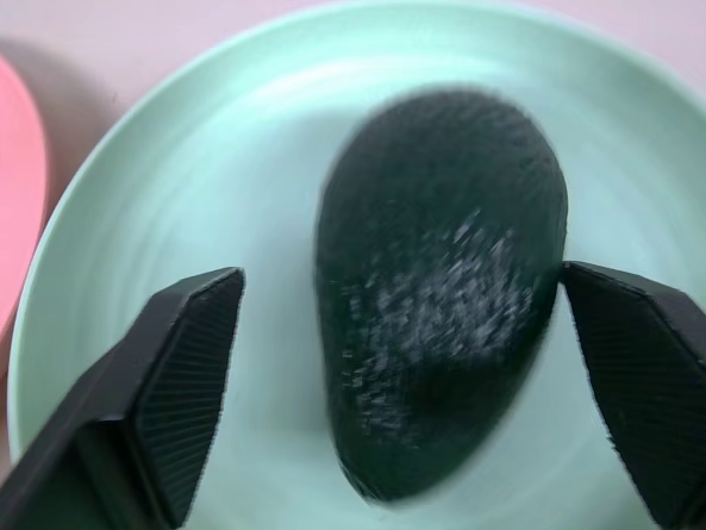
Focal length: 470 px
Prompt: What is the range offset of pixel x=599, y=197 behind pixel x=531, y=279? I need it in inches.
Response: about 2.0 inches

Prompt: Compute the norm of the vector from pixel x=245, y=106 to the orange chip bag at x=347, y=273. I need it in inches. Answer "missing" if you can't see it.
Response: missing

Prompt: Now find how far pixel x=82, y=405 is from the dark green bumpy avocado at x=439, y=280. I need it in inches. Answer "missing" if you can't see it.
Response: about 2.2 inches

